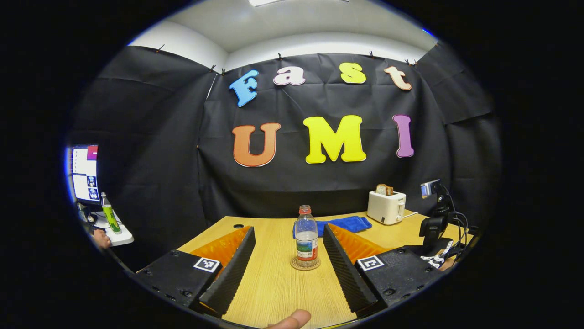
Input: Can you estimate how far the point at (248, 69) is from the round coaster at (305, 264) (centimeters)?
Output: 135.5 cm.
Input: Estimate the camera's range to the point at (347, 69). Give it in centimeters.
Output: 76.0 cm.
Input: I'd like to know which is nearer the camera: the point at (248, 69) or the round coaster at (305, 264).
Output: The round coaster at (305, 264).
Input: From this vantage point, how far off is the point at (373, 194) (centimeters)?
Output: 63.4 cm.
